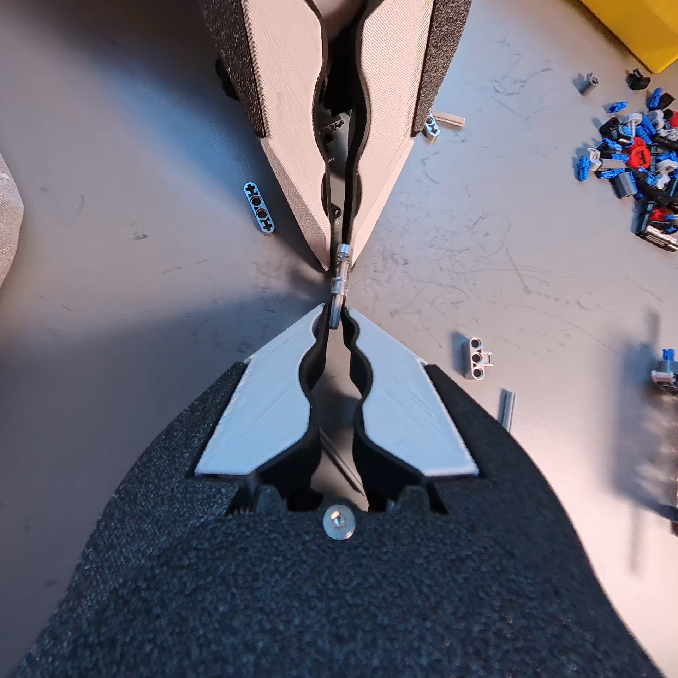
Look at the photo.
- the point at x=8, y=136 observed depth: 14.5 centimeters
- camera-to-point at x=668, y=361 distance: 16.9 centimeters
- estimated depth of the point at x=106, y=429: 13.0 centimeters
